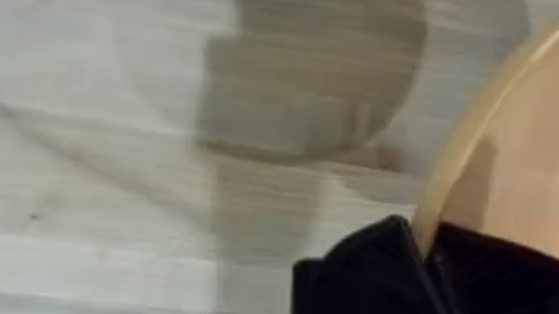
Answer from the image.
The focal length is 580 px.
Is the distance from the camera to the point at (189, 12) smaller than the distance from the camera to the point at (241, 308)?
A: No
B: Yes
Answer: B
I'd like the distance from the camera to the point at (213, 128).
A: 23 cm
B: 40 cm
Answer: B
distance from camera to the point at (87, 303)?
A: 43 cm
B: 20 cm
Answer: A
